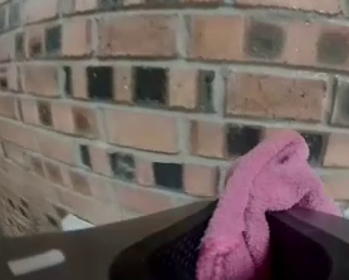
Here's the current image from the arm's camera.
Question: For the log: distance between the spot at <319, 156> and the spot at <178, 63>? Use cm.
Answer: I get 19.8 centimeters.

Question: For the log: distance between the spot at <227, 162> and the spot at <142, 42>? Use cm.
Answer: I get 17.5 centimeters.

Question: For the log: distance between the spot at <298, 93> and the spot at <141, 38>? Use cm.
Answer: I get 18.8 centimeters.

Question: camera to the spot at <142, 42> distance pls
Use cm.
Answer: 20.9 centimeters or so.

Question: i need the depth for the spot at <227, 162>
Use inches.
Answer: Somewhere near 9.0 inches.

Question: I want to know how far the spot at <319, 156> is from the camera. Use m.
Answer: Maybe 0.179 meters.

